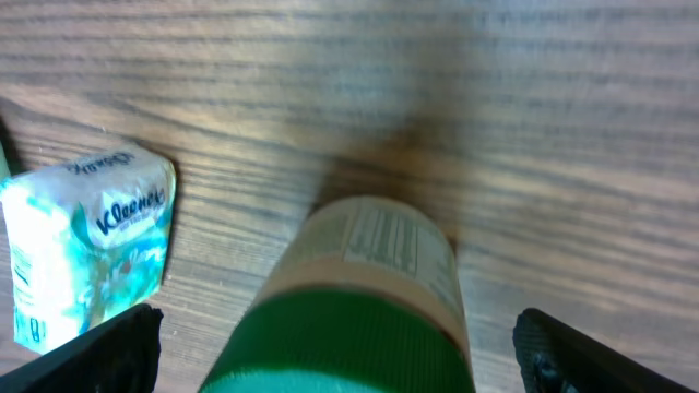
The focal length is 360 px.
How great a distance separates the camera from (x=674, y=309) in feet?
0.44

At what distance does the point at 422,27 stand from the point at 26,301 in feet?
0.53

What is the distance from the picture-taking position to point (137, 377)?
84 millimetres

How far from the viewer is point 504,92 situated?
11.7 cm

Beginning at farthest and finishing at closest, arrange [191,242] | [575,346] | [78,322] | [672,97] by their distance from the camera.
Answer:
[191,242]
[78,322]
[672,97]
[575,346]

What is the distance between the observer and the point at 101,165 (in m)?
0.12

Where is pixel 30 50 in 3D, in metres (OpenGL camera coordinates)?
(-0.129, 0.059, -0.144)

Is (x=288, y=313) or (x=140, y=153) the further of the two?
(x=140, y=153)

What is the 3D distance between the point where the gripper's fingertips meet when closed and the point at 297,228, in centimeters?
6.4

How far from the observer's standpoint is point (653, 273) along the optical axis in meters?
0.13

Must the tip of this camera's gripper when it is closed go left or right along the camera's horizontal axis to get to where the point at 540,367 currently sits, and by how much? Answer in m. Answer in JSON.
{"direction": "right", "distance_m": 0.047}

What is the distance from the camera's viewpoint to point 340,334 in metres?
0.07

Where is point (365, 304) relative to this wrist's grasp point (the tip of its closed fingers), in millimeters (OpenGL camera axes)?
(4, 11, 19)

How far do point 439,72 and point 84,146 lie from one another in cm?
15.4

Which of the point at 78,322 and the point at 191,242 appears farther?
the point at 191,242

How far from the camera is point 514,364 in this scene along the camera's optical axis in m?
0.16

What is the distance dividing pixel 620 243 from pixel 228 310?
0.17m

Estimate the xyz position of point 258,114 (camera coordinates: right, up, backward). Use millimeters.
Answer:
(-34, 31, -136)

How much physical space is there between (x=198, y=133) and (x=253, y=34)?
1.82 inches

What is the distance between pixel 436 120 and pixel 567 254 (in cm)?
7.2

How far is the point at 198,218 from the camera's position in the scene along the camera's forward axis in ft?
0.53

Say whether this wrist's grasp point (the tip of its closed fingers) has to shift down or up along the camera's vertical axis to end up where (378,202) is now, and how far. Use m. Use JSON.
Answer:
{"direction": "up", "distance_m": 0.032}

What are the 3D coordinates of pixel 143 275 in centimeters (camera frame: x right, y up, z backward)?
(-9.1, -3.6, -15.7)

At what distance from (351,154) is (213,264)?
0.09m

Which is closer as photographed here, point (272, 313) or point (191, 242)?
point (272, 313)

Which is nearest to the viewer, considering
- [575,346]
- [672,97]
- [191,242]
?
[575,346]

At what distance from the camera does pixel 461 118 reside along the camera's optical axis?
0.12m
